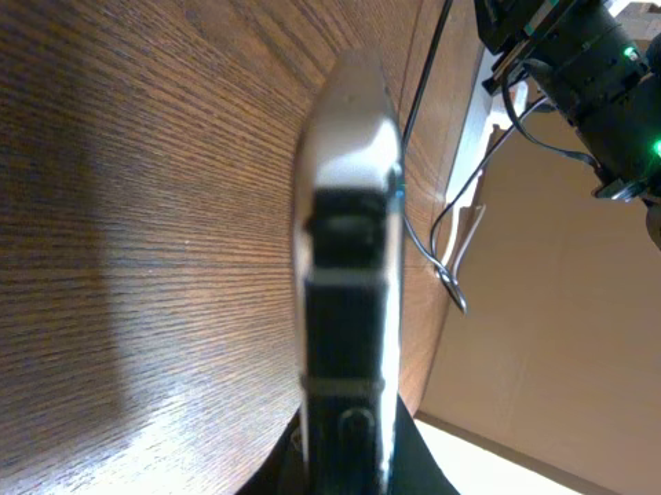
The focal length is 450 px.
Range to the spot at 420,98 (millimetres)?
about 311 millimetres
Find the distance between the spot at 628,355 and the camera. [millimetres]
about 765 millimetres
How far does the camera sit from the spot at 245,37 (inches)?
about 5.5 inches
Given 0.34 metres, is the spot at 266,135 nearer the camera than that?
yes
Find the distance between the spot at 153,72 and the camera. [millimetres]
about 113 millimetres
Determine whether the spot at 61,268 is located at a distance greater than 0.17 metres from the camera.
no
